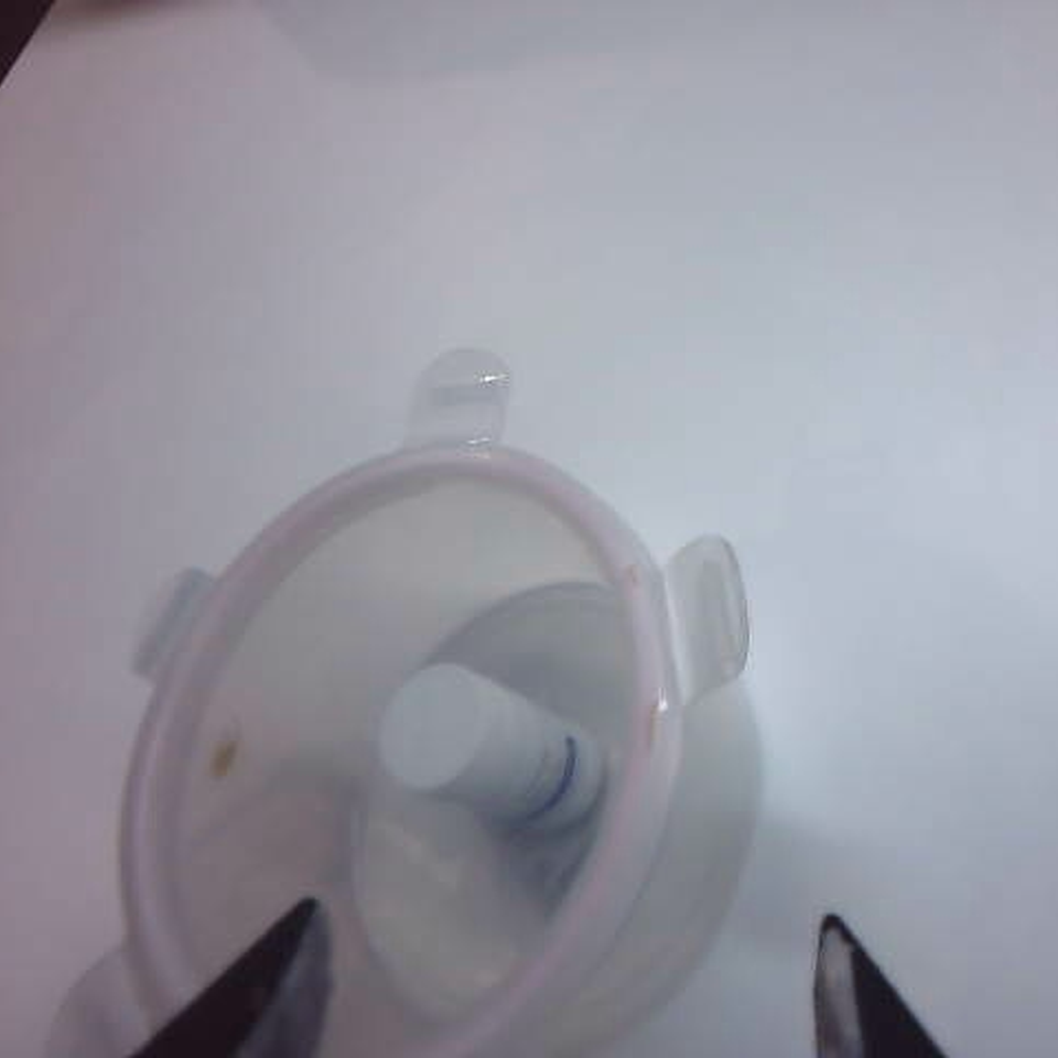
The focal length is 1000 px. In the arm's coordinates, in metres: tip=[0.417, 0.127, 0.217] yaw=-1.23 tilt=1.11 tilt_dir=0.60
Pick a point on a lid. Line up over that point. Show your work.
Lid: at (413, 721)
Where the gripper would land: (980, 1021)
Error right in the image ~ -0.122 m
Error up in the image ~ 0.067 m
Image right, in the arm's axes = (cos(yaw), sin(yaw)) = (cos(-1.23), sin(-1.23)) = (0.334, -0.942)
Image up, in the arm's axes = (-sin(yaw), cos(yaw)) = (0.942, 0.334)
Move = error right * image right + error up * image up = -0.122 * (0.334, -0.942) + 0.067 * (0.942, 0.334) = (0.022, 0.137) m
New position = tip + move = (0.417, 0.127) + (0.022, 0.137) = (0.439, 0.264) m
Length of the move = sqrt(0.022**2 + 0.137**2) = 0.139 m
Lined up before moving (within 0.02 m)? 0.139 >= 0.02, so no
